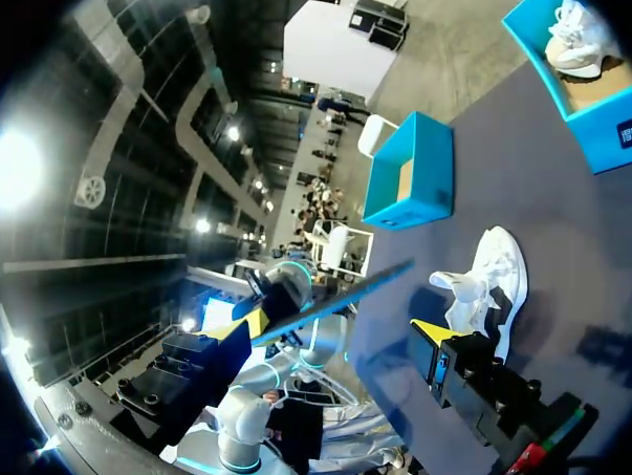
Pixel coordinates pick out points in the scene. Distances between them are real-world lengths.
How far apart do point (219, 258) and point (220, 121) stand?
14.161 feet

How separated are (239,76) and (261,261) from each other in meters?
6.09

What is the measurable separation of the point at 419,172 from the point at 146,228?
542.5 centimetres

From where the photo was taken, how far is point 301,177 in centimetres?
684.5

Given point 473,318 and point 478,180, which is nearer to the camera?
point 473,318

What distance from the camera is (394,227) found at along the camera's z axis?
2.592 ft

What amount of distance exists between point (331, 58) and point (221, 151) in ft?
13.79

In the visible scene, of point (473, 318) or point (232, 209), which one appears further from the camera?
point (232, 209)

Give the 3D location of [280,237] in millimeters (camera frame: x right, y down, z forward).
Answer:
(-1095, -2, 6729)

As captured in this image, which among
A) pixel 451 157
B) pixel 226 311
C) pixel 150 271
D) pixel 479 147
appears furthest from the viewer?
pixel 150 271

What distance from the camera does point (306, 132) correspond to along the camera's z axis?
6764mm

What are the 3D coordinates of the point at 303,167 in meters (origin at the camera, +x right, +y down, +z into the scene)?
(-0.423, -2.269, 6.887)

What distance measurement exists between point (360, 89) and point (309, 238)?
459.2cm

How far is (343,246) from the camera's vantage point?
2.26m

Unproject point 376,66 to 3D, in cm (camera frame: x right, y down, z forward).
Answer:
(141.7, -426.7, 411.7)

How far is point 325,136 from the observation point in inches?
266.82

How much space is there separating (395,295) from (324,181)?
6.46 metres

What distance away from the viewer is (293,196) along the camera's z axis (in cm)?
680.8

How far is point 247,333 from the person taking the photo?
105 mm

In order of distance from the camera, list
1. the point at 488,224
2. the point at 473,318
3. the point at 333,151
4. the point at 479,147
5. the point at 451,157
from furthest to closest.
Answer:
the point at 333,151, the point at 451,157, the point at 479,147, the point at 488,224, the point at 473,318

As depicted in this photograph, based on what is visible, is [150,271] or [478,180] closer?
[478,180]

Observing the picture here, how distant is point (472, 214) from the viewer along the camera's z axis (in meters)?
0.43

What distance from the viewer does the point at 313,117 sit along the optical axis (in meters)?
6.63
